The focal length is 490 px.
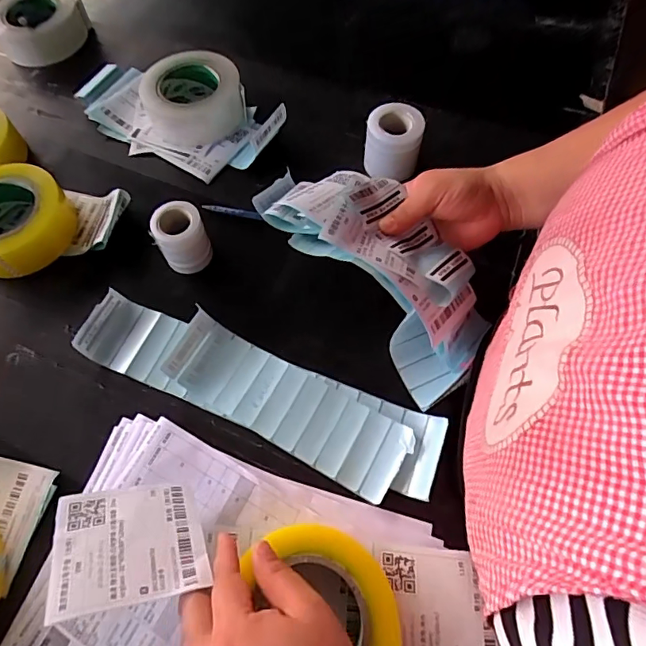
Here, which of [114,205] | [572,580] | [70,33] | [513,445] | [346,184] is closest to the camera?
[572,580]

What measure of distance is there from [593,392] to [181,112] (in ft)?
1.713

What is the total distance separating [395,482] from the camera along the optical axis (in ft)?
1.403

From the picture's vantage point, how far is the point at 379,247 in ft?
1.417

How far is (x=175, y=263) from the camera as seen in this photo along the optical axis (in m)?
0.502

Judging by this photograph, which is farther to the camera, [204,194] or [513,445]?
[204,194]

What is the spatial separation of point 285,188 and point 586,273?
0.980 ft

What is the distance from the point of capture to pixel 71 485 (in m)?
0.433

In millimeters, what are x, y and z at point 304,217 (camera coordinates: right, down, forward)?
(-17, -94, 424)

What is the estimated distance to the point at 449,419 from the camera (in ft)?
1.438

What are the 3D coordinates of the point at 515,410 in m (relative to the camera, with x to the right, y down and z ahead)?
(0.104, 0.047, 0.276)

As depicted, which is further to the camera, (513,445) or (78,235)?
(78,235)

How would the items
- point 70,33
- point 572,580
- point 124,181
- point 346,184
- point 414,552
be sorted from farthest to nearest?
1. point 70,33
2. point 124,181
3. point 346,184
4. point 414,552
5. point 572,580

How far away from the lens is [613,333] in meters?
0.235

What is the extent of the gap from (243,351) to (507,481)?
0.957 ft

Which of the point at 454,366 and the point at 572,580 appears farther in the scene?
the point at 454,366

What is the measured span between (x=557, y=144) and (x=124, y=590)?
0.486 m

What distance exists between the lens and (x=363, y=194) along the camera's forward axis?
0.454m

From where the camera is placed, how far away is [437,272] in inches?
16.73

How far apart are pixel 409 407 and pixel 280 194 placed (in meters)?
0.238

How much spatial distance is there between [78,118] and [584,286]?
628 mm

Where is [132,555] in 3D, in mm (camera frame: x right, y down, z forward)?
(-131, 159, 340)

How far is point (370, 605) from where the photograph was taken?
14.12 inches
